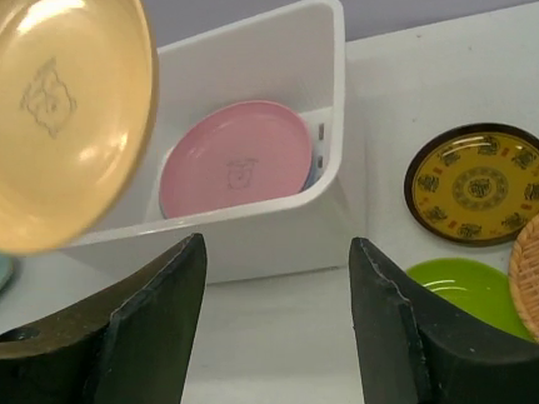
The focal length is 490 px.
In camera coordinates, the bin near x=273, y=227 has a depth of 423 millimetres.
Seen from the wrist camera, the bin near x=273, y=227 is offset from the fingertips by 15 millimetres left.
